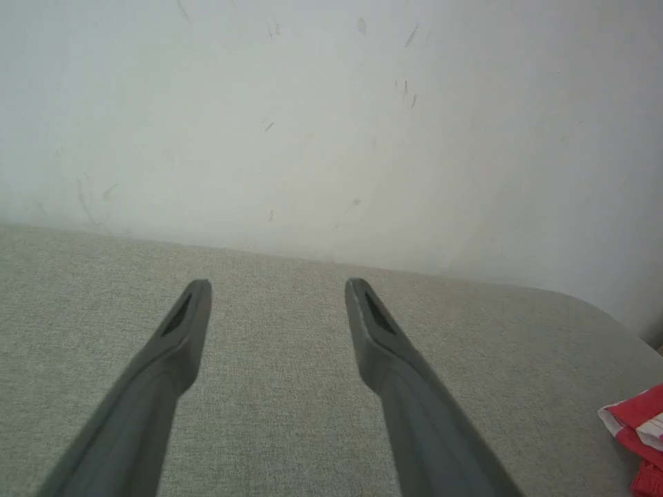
Measured from the camera, pixel (123, 280) is 285 mm away.
The distance of pixel (615, 450) from pixel (645, 235) is about 597 mm.
In this image, the depth of pixel (645, 235) is roughly 710 mm.
In this image, the depth of pixel (568, 362) is roughly 385 mm.
Pixel (615, 450) has a depth from the camera of 290 mm.
The depth at pixel (172, 467) is 171 mm.
